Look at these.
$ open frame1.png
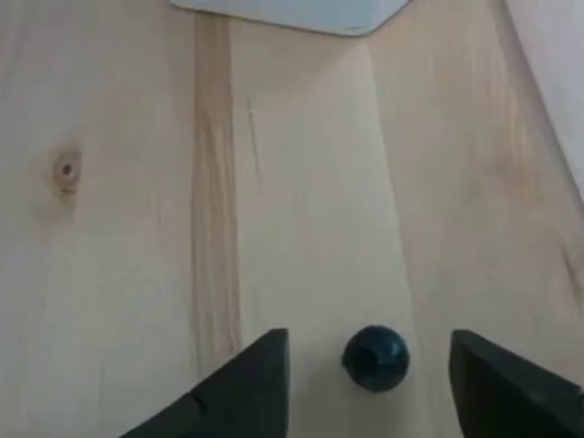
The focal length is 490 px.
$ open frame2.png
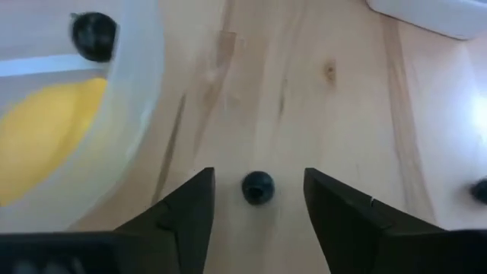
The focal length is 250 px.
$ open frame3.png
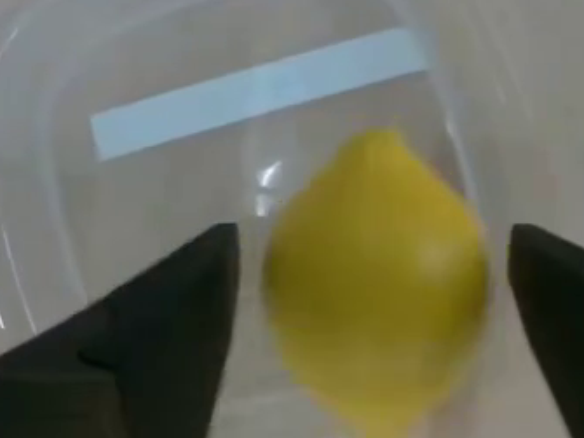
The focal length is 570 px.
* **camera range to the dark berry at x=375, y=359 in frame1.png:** 0.114 meters
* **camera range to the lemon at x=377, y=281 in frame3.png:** 0.100 meters
